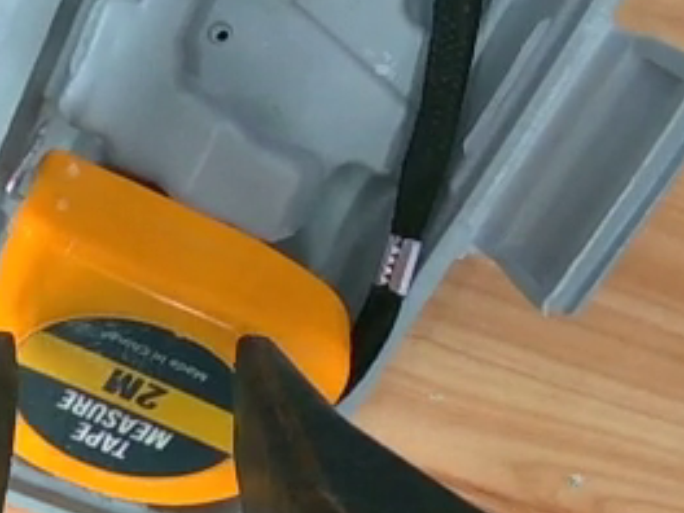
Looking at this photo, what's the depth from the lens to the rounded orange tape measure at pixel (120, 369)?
Depth: 0.161 metres.
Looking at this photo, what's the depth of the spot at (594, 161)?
Depth: 0.156 metres.
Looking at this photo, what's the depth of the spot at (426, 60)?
Depth: 0.167 metres.
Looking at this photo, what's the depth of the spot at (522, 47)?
Depth: 0.164 metres.
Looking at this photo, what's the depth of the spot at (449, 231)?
Depth: 0.169 metres.
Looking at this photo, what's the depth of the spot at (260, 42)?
Depth: 0.163 metres.
